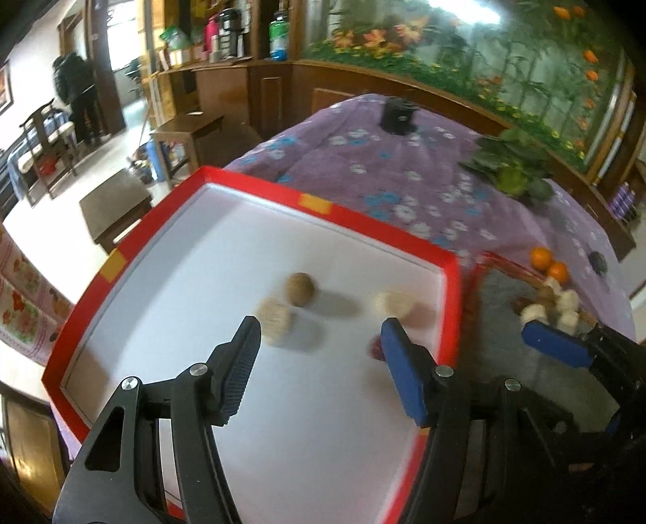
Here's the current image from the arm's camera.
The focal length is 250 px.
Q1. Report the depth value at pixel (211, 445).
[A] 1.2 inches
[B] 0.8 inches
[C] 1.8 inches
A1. C

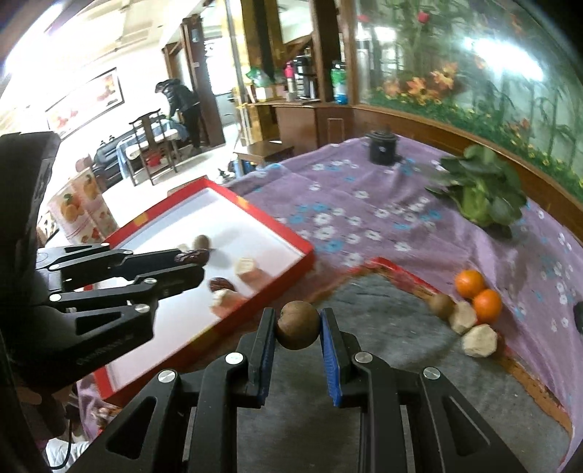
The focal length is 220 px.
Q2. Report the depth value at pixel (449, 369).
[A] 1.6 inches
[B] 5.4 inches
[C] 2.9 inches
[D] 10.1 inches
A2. B

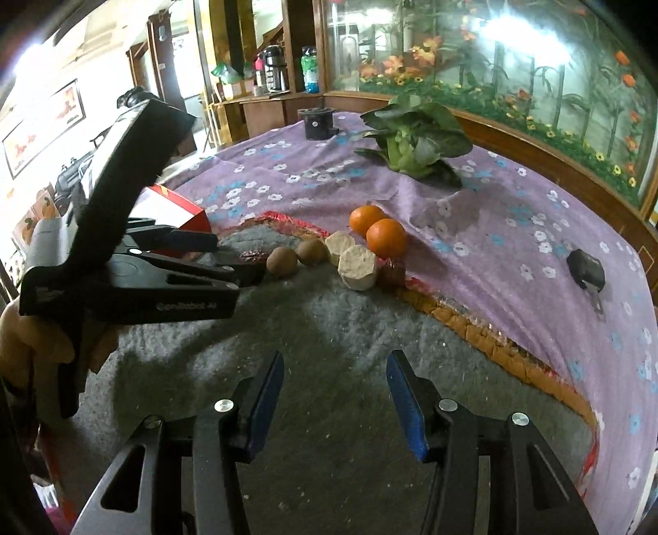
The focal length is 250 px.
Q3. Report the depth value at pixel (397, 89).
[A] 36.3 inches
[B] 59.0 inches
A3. A

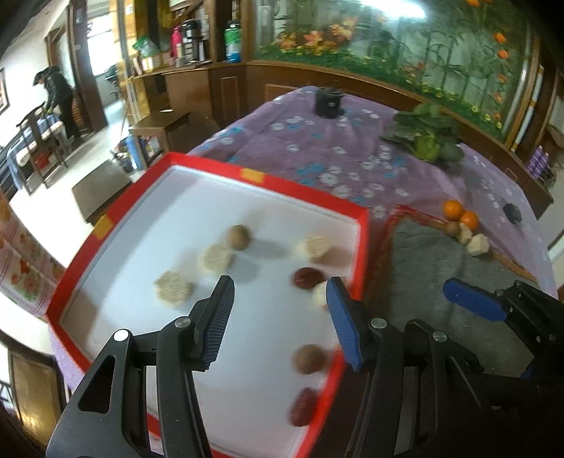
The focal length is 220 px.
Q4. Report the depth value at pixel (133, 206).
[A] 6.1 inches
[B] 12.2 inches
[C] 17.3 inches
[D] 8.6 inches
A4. D

